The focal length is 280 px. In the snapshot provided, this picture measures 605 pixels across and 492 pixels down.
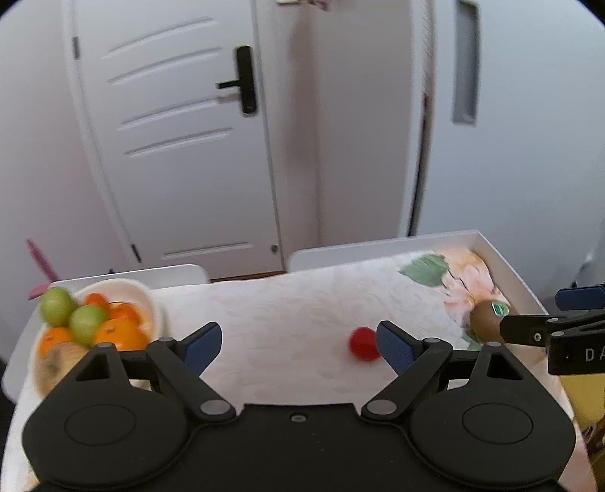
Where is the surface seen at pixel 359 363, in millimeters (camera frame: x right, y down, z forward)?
(58, 97, 251)

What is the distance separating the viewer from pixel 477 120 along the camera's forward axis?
0.314 metres

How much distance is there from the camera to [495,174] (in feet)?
1.229

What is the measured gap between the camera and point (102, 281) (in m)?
0.313

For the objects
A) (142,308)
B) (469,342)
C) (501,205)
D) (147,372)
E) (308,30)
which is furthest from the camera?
(308,30)

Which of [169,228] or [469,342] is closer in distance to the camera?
[469,342]

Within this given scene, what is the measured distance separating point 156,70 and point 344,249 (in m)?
1.043

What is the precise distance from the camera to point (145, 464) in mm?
38

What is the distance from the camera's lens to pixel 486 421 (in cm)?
4.7

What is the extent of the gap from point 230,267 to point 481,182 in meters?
1.244

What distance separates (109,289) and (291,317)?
246mm

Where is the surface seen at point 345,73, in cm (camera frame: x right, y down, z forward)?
(10.4, -42.4, 52.4)

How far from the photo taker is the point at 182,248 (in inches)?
51.77

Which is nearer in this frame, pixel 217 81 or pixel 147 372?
pixel 147 372

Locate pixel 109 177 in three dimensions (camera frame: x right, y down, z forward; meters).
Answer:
(-0.854, -0.379, 1.020)

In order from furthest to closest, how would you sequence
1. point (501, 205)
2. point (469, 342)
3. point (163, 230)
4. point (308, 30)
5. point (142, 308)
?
point (163, 230) > point (308, 30) > point (501, 205) > point (142, 308) > point (469, 342)

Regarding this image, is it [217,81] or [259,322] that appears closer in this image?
[259,322]

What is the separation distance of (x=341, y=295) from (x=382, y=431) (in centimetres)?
27.2

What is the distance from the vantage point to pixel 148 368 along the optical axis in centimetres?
8.4

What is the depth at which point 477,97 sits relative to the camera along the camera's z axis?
29.2 cm

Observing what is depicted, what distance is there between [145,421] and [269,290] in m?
0.283

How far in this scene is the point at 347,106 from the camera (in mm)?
569

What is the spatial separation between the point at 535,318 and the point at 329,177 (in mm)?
856
